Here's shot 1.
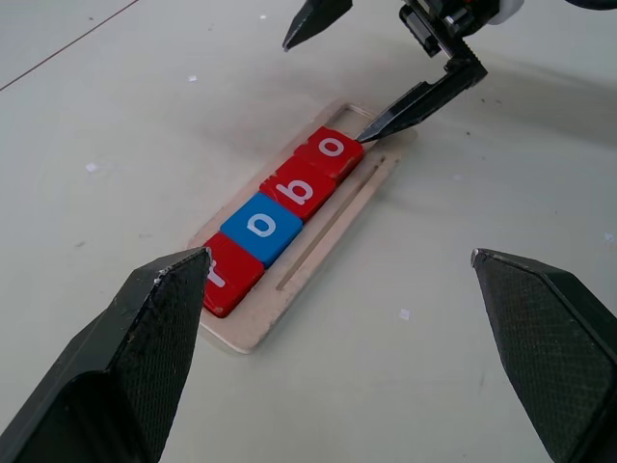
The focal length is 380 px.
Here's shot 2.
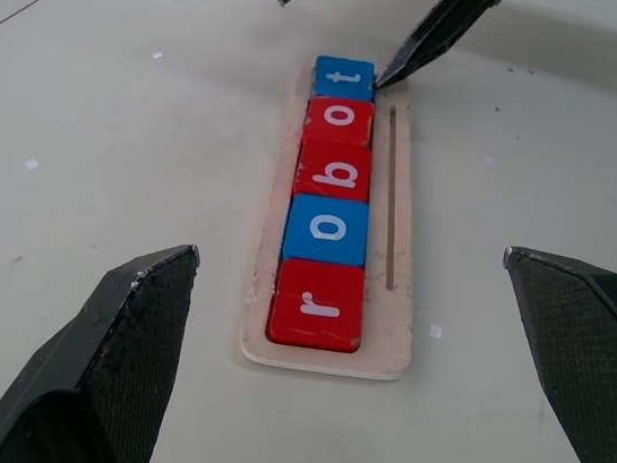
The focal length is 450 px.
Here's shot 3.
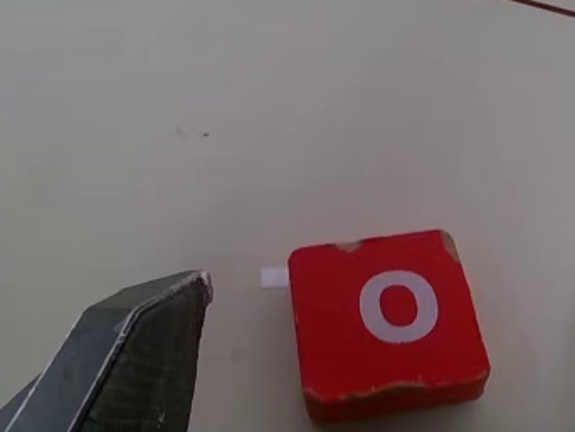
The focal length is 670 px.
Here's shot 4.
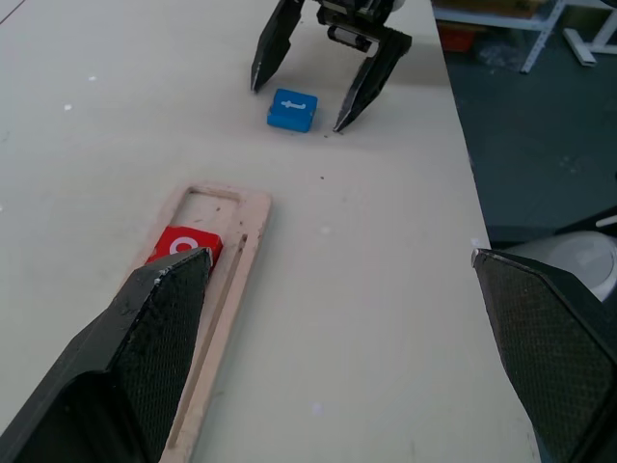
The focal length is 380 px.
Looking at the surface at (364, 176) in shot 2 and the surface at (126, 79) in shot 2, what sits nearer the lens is the surface at (364, 176) in shot 2.
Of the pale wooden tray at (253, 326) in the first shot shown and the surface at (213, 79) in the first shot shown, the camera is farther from the surface at (213, 79) in the first shot shown.
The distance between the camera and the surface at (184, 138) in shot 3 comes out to 15.3 cm.
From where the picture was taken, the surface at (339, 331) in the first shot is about 17.7 cm away.
